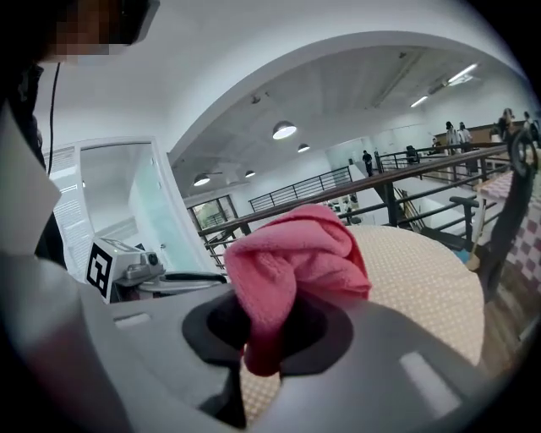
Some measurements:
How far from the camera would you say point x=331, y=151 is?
606 cm

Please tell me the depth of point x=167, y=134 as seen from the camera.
137 cm

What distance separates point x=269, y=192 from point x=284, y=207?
651 cm

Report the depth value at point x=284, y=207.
115 cm

